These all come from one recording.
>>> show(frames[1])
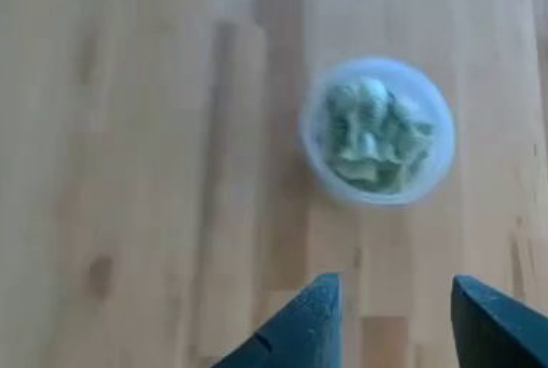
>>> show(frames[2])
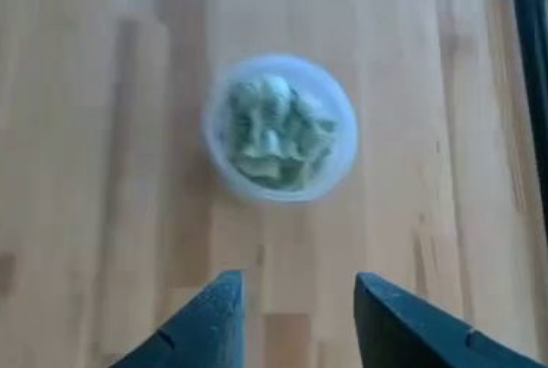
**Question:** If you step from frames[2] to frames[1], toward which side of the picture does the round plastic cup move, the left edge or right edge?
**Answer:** right edge

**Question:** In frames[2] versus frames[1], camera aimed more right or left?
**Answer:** right

